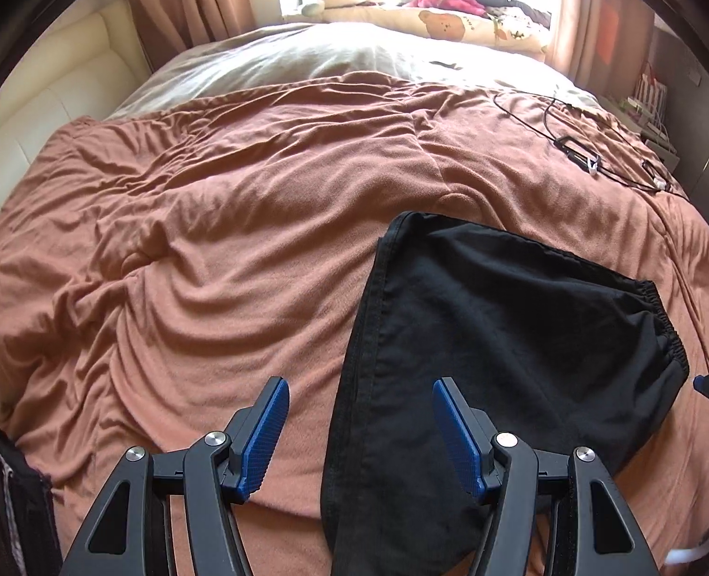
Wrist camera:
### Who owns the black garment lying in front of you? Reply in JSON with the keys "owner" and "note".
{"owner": null, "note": "The photo can't show who owns the garment."}

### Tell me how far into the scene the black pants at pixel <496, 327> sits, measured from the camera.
0.206 meters

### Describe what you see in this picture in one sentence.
A folded dark garment lies on a bed with rumpled reddish-brown bedding, with black gripper fingers with blue tips in the foreground and a dark cable towards the back.

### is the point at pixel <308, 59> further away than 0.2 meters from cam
Yep

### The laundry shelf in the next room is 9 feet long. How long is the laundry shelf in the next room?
9 feet

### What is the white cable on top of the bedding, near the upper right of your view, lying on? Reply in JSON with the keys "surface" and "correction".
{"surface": "pinkish-brown bedding", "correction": "The cable there is black, not white."}

